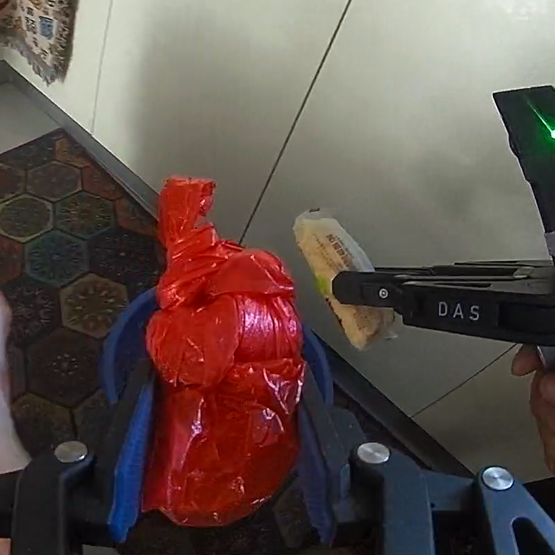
Input: Keeping the wrapper at [332, 265] where it is, which way must the knotted red plastic bag at [228, 375] be moved to reach it, right or left? Return JSON.
Output: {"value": "right"}
Input: If you start at the knotted red plastic bag at [228, 375] and move toward the wrapper at [332, 265] in the picture, do you go down or up? Return JSON.
Output: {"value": "up"}
Input: Is the knotted red plastic bag at [228, 375] narrow enough to be grasped by fingers that can open only to 2 centimetres? Return JSON.
Output: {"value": false}
Input: The wrapper at [332, 265] stays put while the knotted red plastic bag at [228, 375] is moved to it. Is that move closer to the camera or farther from the camera? Return JSON.
Output: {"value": "farther"}
